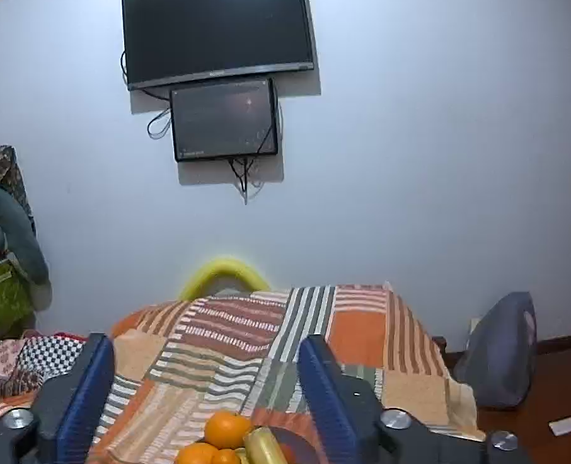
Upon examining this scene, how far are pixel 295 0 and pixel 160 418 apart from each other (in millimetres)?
1393

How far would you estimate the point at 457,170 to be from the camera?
145.4 centimetres

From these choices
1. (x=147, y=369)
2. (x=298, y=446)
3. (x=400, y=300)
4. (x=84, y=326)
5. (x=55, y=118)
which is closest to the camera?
(x=298, y=446)

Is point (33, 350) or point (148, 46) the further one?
point (148, 46)

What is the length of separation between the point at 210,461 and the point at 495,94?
1616 mm

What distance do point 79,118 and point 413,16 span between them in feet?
4.769

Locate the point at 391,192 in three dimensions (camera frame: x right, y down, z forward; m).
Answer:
(0.417, -0.153, 1.480)

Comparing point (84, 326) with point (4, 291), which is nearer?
point (4, 291)

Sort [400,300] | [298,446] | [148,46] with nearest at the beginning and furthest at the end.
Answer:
[298,446] < [400,300] < [148,46]

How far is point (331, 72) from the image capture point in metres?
1.397

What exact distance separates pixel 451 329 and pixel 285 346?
116.0cm

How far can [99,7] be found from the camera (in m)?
1.348

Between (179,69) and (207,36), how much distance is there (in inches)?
6.44

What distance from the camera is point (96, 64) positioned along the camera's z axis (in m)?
1.400

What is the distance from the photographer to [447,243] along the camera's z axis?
1513 mm

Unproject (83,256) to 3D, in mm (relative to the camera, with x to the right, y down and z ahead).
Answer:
(-892, 108, 1567)

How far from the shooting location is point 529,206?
146.8cm

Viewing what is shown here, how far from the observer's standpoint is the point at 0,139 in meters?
1.464

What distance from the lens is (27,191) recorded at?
59.59 inches

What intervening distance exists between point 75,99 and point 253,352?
1361 millimetres

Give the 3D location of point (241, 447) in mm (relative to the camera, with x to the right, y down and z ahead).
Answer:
(-46, 275, 442)

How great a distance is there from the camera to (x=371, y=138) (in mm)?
1442

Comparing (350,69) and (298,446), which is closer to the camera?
(298,446)
